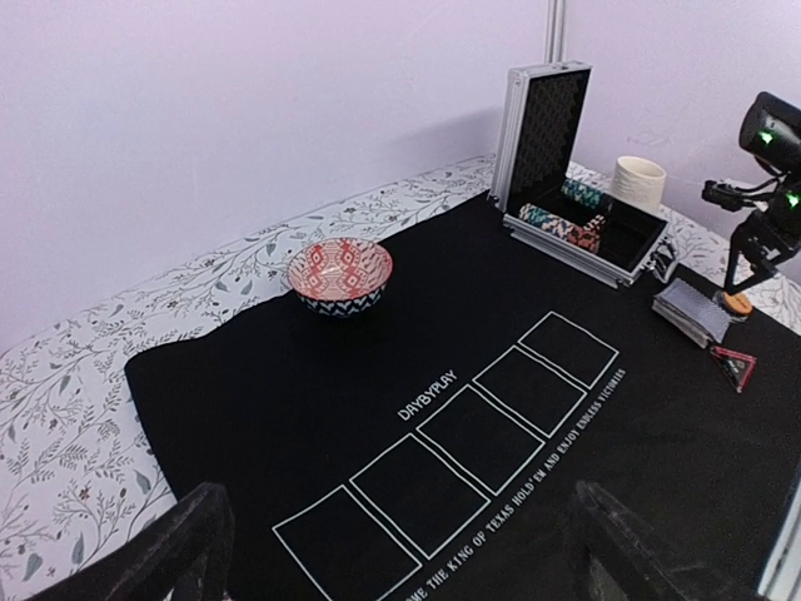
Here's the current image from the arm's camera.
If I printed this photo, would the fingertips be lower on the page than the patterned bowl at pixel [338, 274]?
Yes.
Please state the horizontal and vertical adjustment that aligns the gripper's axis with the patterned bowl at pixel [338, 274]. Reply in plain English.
The in-plane displacement from the gripper axis to the patterned bowl at pixel [338, 274] amounts to 73 millimetres to the left and 113 millimetres down.
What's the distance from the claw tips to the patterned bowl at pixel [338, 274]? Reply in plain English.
Distance from the claw tips to the patterned bowl at pixel [338, 274] is estimated at 437 millimetres.
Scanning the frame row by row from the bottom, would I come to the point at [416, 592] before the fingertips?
Yes.
